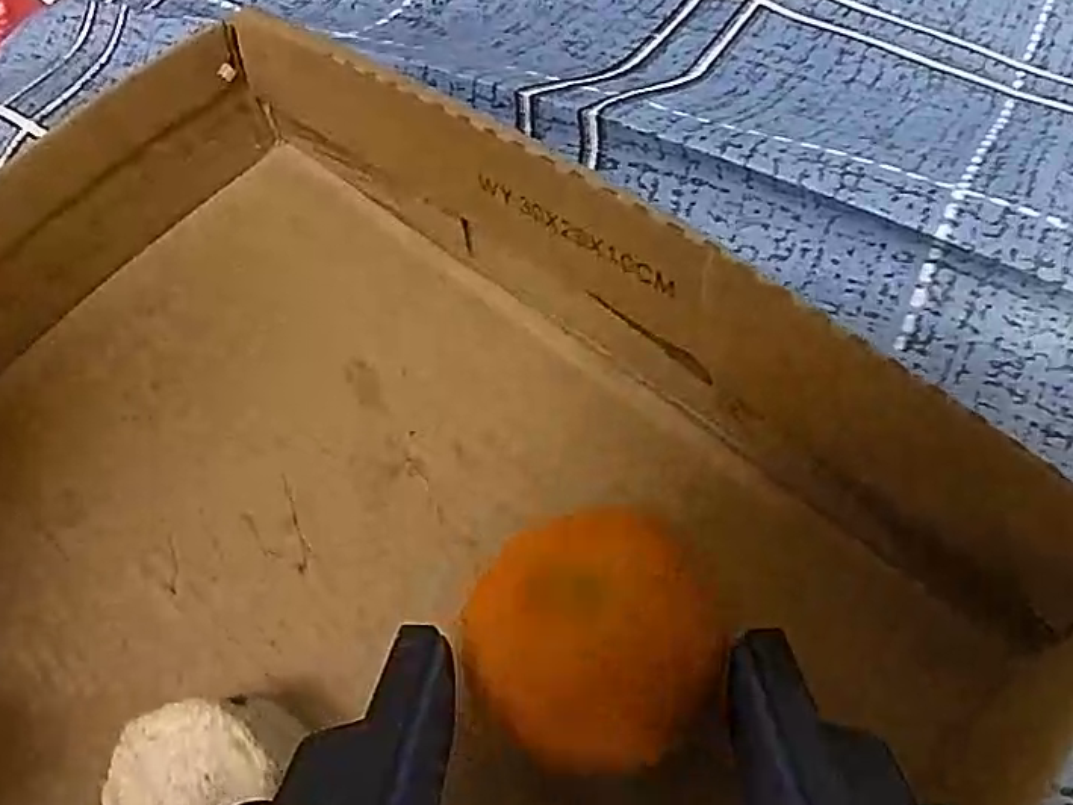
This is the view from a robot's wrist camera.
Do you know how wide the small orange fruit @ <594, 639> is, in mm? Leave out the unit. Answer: 31
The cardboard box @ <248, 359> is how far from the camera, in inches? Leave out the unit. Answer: 7
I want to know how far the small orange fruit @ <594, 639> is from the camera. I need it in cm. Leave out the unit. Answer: 10
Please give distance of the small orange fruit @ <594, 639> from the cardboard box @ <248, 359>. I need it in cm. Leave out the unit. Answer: 10
